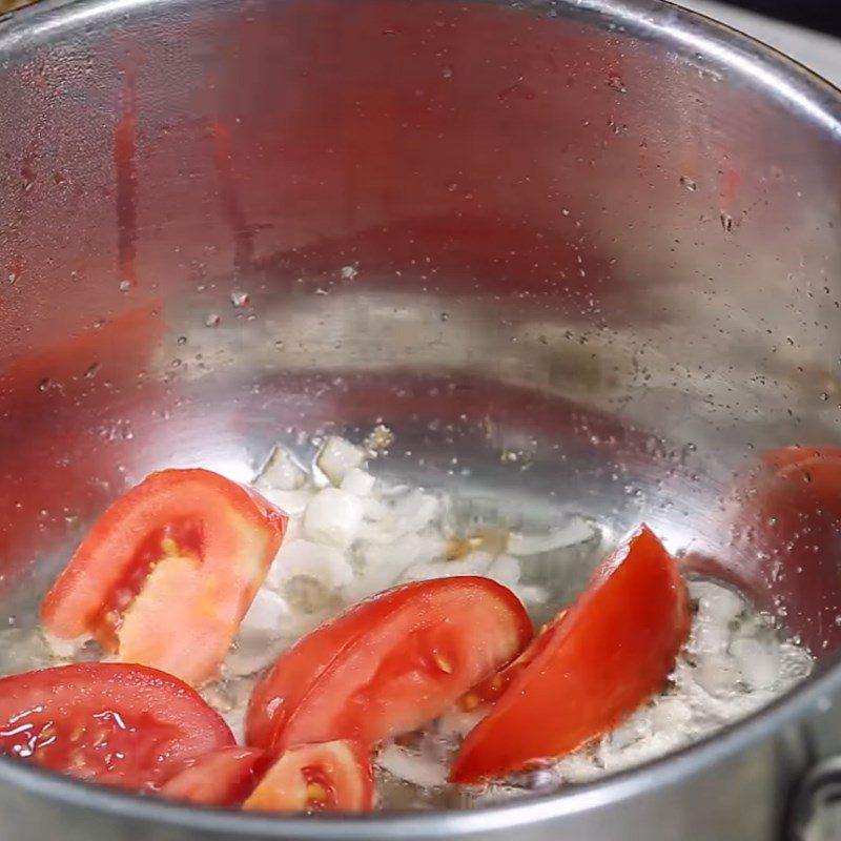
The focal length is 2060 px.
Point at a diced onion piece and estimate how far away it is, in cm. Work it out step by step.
Position in the image: (310, 565)
Endpoints: (272, 563), (352, 568)
Apparent size = sqrt((352 - 272)^2 + (568 - 563)^2) = 80 px
Real size ≈ 1.7 cm
Depth = focal length * real size / apparent size = 2060 * 1.7 / 80 = 43.8 cm
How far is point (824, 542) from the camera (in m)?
0.414
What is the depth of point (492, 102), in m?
0.431
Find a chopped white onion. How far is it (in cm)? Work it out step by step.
Position in the image: (552, 538)
Endpoints: (508, 549), (595, 528)
Apparent size = sqrt((595 - 508)^2 + (549 - 528)^2) = 89 px
Real size ≈ 2.0 cm
Depth = focal length * real size / apparent size = 2060 * 2.0 / 89 = 46.3 cm
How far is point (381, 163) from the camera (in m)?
0.443
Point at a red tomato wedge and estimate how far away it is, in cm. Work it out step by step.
Position in the image: (389, 662)
Endpoints: (246, 727), (521, 606)
Apparent size = sqrt((521 - 246)^2 + (727 - 606)^2) = 300 px
Real size ≈ 5.7 cm
Depth = focal length * real size / apparent size = 2060 * 5.7 / 300 = 39.1 cm
